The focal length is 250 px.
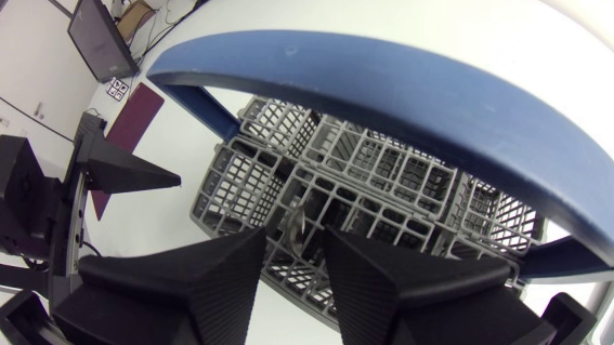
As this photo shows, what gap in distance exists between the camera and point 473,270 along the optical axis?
0.043 meters

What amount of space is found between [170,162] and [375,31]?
0.405m

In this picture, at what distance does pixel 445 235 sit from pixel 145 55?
3.210 feet

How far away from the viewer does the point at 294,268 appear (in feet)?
0.445

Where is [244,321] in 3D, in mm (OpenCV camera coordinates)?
(-21, 52, 72)

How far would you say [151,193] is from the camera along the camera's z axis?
385 millimetres

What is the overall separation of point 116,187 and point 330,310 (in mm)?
186

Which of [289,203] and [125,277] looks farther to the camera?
[289,203]

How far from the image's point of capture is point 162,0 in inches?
46.96

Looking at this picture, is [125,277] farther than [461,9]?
No

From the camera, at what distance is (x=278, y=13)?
43.3 cm

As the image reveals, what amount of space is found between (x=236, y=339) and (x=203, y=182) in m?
0.132

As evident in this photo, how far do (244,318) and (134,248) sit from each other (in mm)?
420

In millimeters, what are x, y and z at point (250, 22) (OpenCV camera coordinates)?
(-121, -331, 459)

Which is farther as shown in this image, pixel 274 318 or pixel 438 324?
pixel 274 318

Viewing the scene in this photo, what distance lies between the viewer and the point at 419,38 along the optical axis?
293mm

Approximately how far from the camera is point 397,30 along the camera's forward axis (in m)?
0.311

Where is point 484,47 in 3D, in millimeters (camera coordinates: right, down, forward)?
(257, -177, 250)

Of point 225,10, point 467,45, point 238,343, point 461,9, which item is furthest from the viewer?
point 225,10

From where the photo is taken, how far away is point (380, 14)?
33.5 centimetres

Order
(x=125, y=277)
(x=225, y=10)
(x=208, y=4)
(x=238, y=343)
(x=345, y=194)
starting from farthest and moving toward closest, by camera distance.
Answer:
1. (x=208, y=4)
2. (x=225, y=10)
3. (x=345, y=194)
4. (x=238, y=343)
5. (x=125, y=277)

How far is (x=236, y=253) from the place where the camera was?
67 mm
